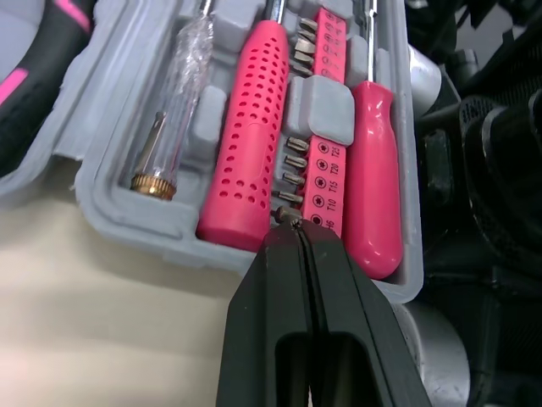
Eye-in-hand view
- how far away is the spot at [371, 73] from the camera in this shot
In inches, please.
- 5.6 inches.
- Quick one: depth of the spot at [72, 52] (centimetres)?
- Somewhere near 9.9 centimetres.
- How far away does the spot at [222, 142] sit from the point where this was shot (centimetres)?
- The camera is 10.9 centimetres from the spot at [222, 142].
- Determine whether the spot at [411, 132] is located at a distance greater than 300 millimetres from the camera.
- No
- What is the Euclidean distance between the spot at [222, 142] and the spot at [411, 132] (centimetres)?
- 7.5 centimetres or so.
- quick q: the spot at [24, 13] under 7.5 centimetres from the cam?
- No
